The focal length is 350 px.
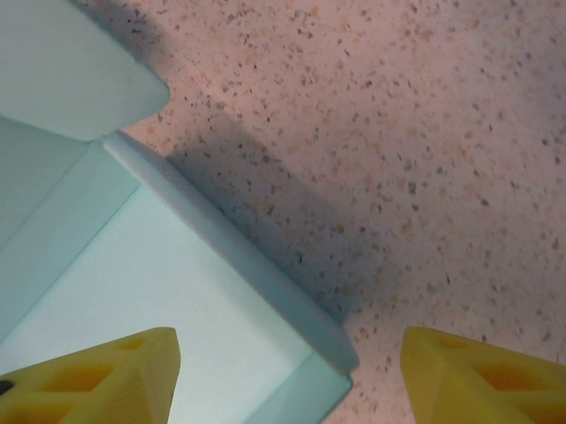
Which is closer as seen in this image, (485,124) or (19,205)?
(19,205)

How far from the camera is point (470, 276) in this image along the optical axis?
13.4 centimetres

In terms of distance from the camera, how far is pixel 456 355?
0.072 metres

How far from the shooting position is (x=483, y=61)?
133 millimetres

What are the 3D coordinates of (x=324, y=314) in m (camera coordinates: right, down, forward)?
(0.015, 0.037, 0.129)

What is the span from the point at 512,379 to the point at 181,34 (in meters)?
0.159

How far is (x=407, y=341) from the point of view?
89 millimetres

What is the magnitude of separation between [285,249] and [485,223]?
78mm

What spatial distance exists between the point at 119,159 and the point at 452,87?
0.123m

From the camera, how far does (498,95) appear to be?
0.436 ft

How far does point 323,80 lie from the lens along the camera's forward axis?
0.453ft

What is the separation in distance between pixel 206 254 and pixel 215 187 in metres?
0.028

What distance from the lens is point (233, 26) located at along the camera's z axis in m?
0.141

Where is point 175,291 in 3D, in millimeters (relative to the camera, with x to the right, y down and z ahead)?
(-45, 31, 142)

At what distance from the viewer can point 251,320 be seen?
0.457 feet

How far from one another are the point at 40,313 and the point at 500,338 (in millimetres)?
190

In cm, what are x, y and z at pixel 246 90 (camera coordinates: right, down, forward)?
(-1.5, -5.1, 14.1)

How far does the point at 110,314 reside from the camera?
0.475 feet

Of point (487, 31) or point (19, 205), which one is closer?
point (19, 205)

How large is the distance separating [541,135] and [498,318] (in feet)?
0.238

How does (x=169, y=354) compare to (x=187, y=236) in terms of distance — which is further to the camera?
(x=187, y=236)
